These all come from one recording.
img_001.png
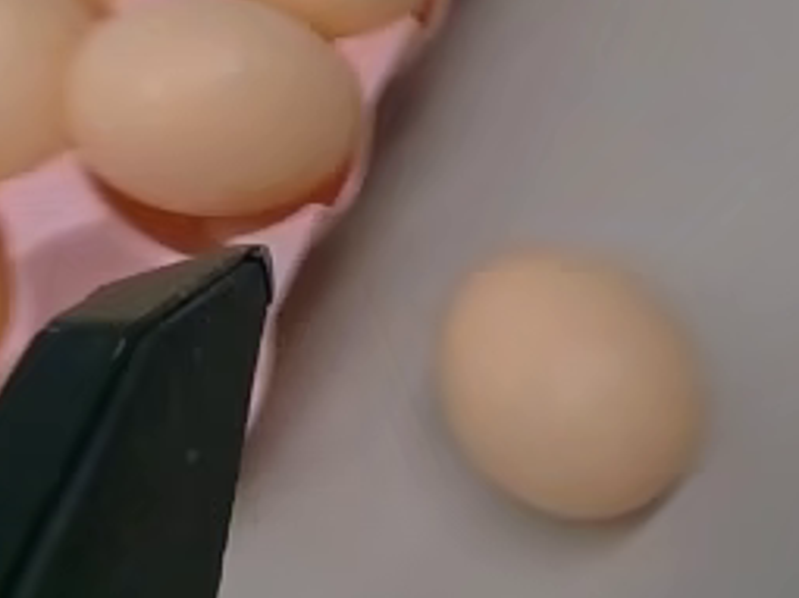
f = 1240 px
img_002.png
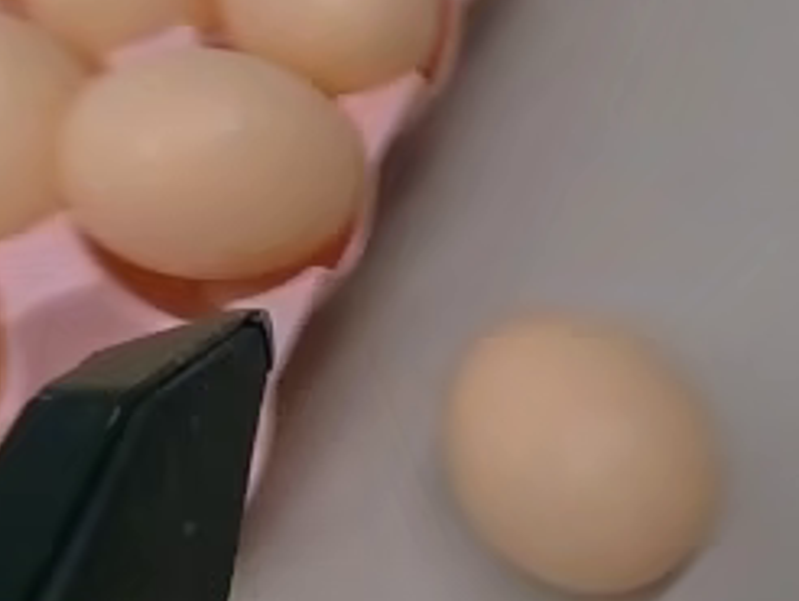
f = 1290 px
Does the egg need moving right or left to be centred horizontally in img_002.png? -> left
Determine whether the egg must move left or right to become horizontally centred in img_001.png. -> left
